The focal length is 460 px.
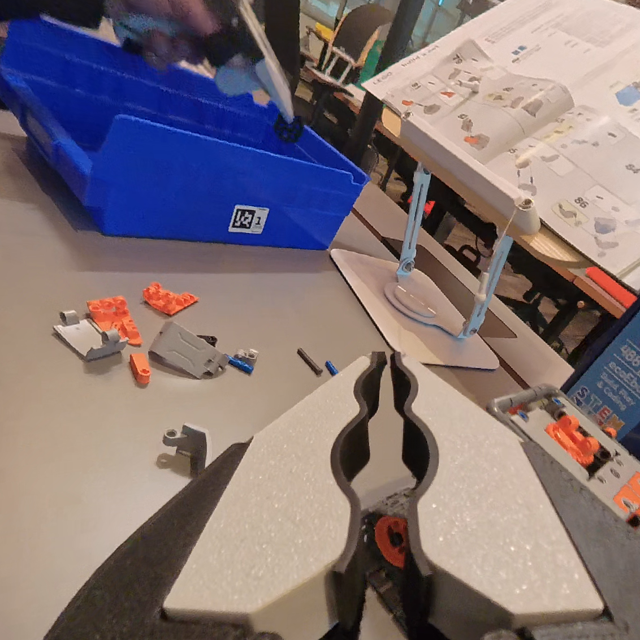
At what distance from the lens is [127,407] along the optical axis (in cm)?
28.9

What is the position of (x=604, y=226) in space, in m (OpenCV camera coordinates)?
(0.241, -0.078, 0.371)

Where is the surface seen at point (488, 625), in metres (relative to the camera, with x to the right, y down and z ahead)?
(0.024, 0.044, 0.056)

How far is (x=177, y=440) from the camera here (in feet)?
0.861

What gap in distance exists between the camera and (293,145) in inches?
25.84

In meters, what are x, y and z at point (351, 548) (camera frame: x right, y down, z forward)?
(0.005, 0.036, 0.067)

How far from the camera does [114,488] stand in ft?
0.789

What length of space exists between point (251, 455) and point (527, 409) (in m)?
0.211

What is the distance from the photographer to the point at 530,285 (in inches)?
139.20

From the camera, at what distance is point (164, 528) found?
0.075 m

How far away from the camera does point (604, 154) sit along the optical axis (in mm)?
415

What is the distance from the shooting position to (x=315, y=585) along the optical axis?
0.062m

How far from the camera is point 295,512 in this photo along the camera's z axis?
0.075m
